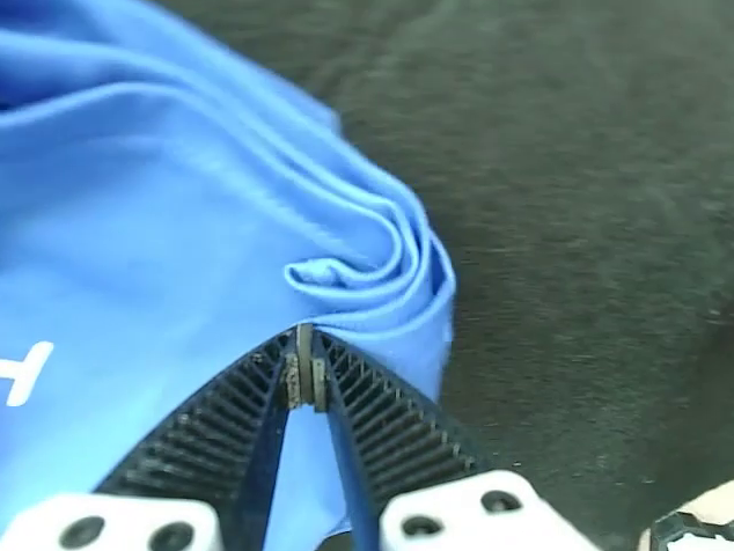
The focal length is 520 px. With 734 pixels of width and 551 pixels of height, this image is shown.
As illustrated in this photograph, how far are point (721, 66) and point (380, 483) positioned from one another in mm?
141

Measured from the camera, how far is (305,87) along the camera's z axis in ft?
0.49

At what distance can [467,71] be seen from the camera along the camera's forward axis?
143mm

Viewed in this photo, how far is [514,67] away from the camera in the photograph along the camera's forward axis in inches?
5.56

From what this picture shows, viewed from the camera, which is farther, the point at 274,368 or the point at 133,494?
the point at 274,368

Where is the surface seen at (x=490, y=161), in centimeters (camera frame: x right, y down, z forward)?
(3.5, -3.3, 15.0)

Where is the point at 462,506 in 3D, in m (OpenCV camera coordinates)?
(0.014, 0.034, 0.078)

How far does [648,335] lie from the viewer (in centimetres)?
16.1

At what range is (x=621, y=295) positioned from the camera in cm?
15.8

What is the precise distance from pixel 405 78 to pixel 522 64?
0.03m

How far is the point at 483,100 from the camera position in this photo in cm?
14.4

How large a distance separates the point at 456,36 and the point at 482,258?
0.206 ft

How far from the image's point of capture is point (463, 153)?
15.0 cm

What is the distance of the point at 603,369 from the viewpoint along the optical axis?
16.5 centimetres

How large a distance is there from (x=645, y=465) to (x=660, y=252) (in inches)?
2.82

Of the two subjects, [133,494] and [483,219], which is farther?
[483,219]
